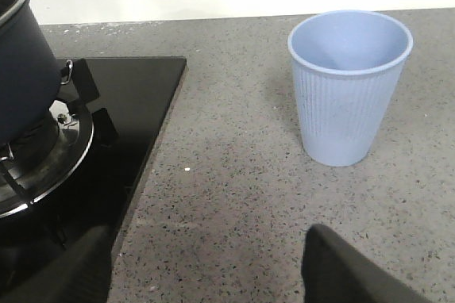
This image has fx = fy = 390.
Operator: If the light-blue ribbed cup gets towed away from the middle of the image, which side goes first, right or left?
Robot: right
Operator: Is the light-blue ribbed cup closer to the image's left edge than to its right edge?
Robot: no
